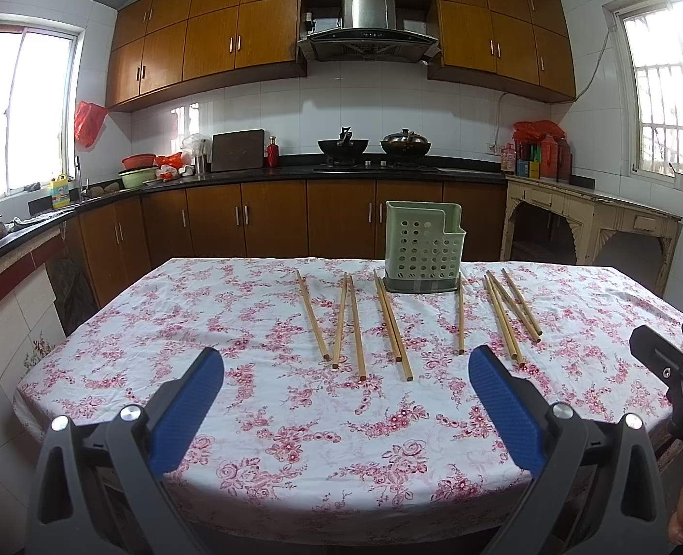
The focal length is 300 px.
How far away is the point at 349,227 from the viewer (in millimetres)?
1642

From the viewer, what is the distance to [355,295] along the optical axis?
483 millimetres

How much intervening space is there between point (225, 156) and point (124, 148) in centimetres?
107.5

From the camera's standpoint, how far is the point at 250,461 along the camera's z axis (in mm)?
201

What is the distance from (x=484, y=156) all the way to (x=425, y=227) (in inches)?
77.55

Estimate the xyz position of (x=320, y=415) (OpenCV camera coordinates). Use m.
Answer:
(-0.020, 0.128, 0.253)

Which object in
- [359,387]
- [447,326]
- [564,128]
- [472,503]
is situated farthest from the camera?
[564,128]

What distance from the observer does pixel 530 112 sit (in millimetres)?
1764

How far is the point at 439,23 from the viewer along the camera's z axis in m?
1.284

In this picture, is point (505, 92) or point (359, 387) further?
point (505, 92)

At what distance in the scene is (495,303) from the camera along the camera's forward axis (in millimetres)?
438

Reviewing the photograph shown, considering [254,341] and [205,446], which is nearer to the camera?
[205,446]

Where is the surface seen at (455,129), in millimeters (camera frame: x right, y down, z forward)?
(842, -1093, 1884)

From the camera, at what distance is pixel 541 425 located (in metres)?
0.061

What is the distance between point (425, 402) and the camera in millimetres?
264

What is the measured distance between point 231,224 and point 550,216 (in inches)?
78.17

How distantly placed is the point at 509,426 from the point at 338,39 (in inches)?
75.47

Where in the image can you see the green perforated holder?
(424, 248)

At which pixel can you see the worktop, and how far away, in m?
(107, 320), 0.372 m
